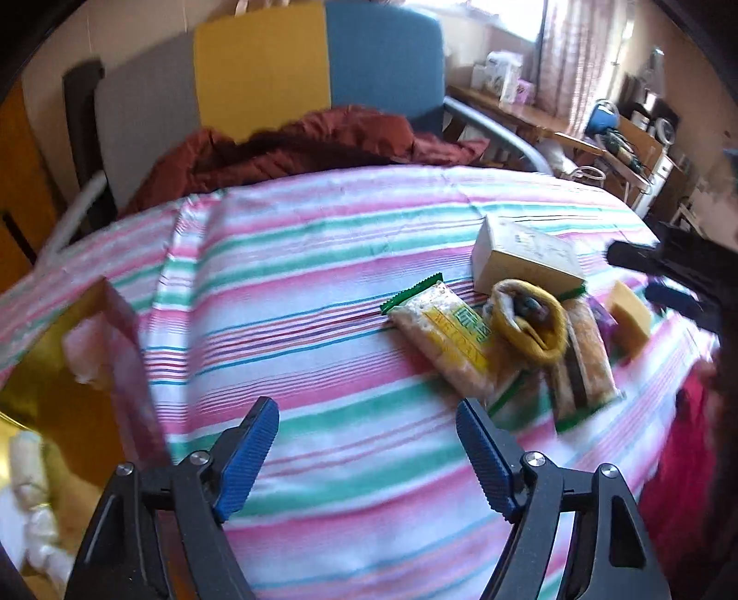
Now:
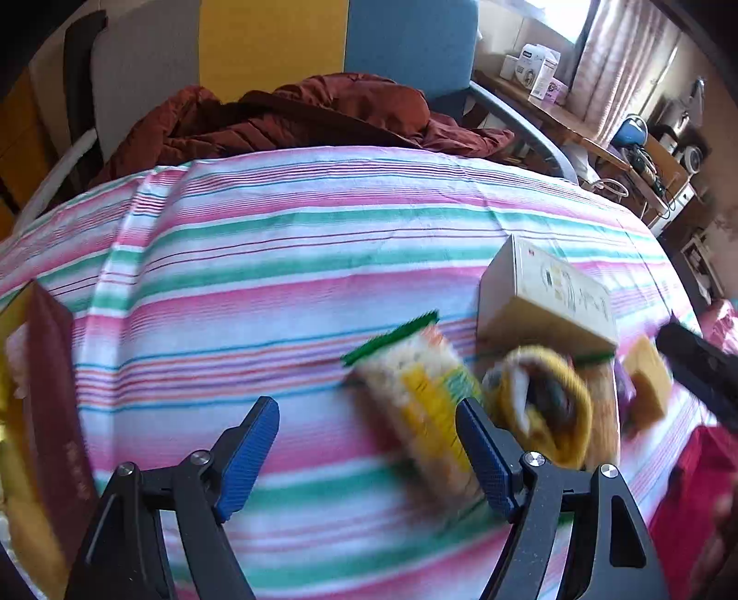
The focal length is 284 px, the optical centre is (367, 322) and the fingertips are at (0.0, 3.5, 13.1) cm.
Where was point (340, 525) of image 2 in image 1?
[395, 432]
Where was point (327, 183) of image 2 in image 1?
[343, 198]
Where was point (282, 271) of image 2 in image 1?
[323, 261]
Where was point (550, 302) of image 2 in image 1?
[520, 252]
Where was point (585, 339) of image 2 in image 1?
[555, 278]
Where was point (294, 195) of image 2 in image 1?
[320, 209]
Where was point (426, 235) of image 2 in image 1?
[426, 228]
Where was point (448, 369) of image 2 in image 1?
[455, 307]
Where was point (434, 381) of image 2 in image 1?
[446, 314]
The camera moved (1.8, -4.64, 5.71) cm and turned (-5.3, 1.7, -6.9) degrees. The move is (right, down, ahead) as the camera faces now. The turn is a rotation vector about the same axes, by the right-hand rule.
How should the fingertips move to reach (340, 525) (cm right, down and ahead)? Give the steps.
Same point in image 1: (395, 432)
Lens distortion: too large to triangulate
Estimated depth ≈ 11.3 cm
Right of the camera ≈ -1.3 cm
Down from the camera ≈ 10.0 cm
From the fingertips = (right, down, depth) − fingertips = (-1.3, 10.0, 11.3) − (0.0, 3.5, 13.1) = (-1.3, 6.5, -1.8) cm
Between the fingers? no
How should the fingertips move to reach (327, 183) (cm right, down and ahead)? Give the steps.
Same point in image 1: (343, 198)
Lens distortion: too large to triangulate
Estimated depth ≈ 22.5 cm
Right of the camera ≈ -3.5 cm
Down from the camera ≈ -12.2 cm
From the fingertips = (right, down, depth) − fingertips = (-3.5, -12.2, 22.5) − (0.0, 3.5, 13.1) = (-3.5, -15.7, 9.4) cm
Between the fingers? no
